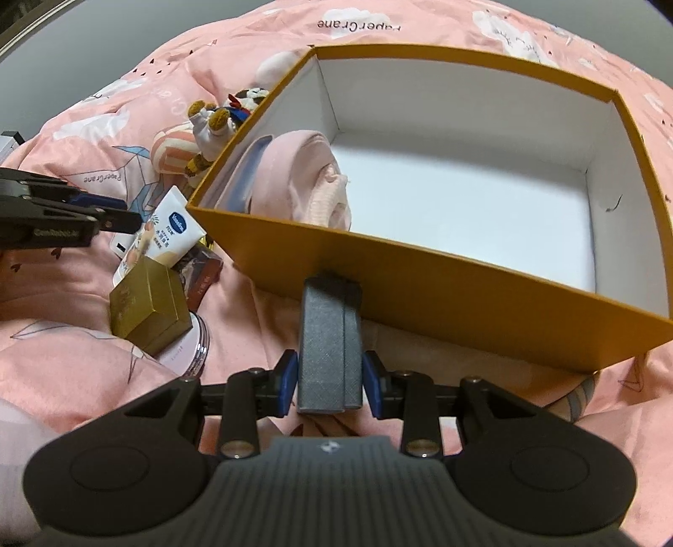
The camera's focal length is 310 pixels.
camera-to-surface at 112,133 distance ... 11 in
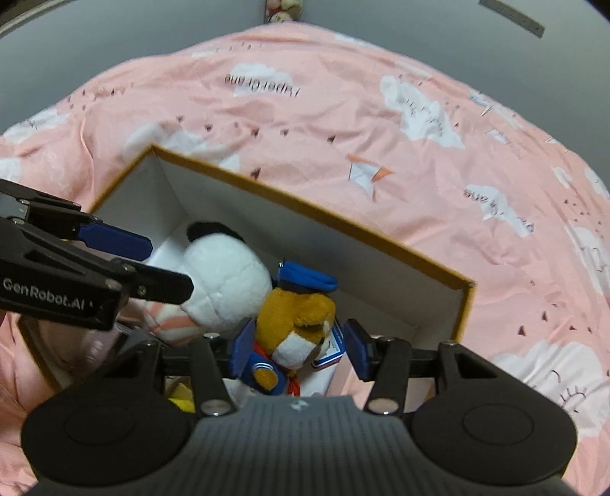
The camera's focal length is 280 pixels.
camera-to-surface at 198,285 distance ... 8 in
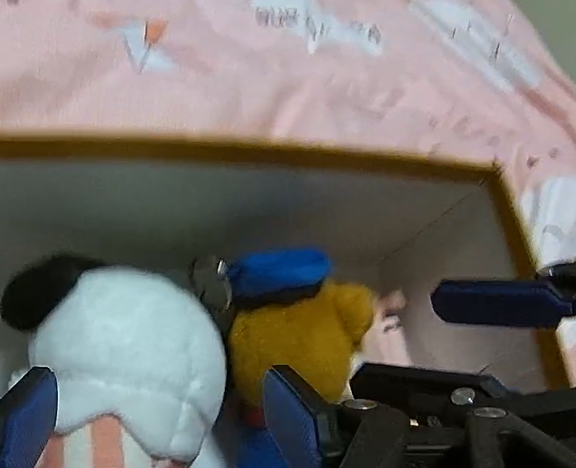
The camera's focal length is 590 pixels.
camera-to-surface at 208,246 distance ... 11 in
